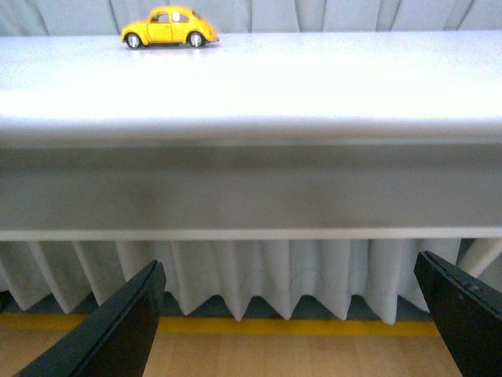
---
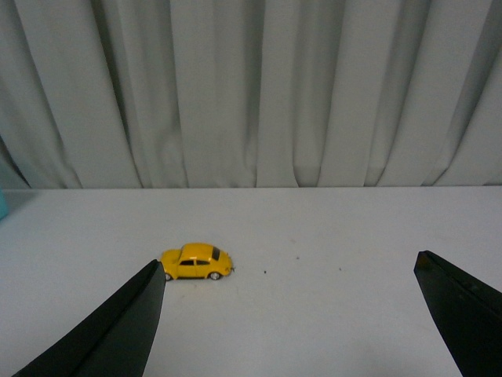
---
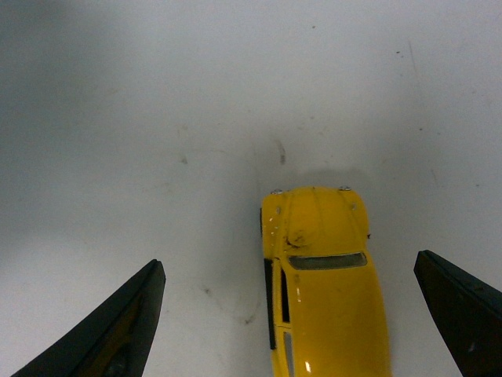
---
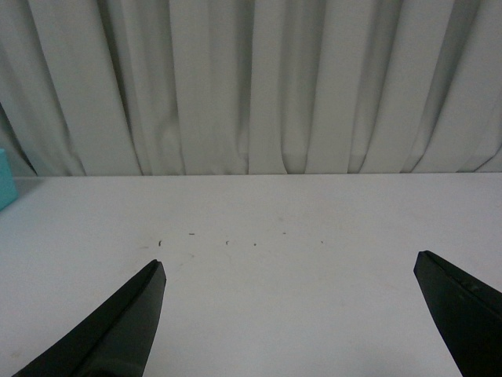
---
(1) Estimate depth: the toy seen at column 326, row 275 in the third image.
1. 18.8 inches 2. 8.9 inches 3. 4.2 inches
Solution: 3. 4.2 inches
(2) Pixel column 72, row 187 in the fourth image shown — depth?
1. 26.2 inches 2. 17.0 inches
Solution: 1. 26.2 inches
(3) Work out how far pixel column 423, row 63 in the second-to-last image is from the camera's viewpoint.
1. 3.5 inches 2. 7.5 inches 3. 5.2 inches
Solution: 2. 7.5 inches
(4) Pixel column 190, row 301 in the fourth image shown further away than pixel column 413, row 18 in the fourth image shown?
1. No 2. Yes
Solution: 1. No
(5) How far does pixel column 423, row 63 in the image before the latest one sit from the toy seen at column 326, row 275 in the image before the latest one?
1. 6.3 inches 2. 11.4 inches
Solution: 1. 6.3 inches
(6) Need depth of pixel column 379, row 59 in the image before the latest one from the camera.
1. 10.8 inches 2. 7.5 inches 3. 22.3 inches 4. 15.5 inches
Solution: 2. 7.5 inches
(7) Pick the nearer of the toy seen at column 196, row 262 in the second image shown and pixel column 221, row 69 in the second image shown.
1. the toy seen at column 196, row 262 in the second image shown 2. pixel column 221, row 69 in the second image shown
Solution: 1. the toy seen at column 196, row 262 in the second image shown
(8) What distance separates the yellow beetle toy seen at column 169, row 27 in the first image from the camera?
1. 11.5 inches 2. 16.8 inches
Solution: 2. 16.8 inches
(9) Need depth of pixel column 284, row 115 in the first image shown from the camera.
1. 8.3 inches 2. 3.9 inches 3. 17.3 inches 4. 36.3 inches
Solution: 1. 8.3 inches
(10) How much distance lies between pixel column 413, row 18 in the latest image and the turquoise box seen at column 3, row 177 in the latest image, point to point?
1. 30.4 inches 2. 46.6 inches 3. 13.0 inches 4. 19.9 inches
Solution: 1. 30.4 inches
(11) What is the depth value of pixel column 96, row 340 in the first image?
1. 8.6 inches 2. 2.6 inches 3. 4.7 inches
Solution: 2. 2.6 inches
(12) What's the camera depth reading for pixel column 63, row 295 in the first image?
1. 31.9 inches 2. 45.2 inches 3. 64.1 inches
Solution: 1. 31.9 inches
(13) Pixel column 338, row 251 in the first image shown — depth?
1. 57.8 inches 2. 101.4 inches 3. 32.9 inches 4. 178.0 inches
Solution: 3. 32.9 inches
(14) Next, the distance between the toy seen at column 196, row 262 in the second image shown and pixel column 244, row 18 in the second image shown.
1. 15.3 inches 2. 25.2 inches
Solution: 1. 15.3 inches
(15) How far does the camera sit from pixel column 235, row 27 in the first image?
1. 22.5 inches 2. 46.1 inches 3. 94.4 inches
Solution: 1. 22.5 inches
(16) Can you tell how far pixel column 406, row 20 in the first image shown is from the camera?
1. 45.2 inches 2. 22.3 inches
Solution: 2. 22.3 inches
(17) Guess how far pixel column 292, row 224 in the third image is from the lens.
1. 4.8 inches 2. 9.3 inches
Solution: 1. 4.8 inches
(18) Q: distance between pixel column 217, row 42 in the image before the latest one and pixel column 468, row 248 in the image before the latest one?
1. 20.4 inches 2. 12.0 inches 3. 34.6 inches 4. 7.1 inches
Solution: 4. 7.1 inches
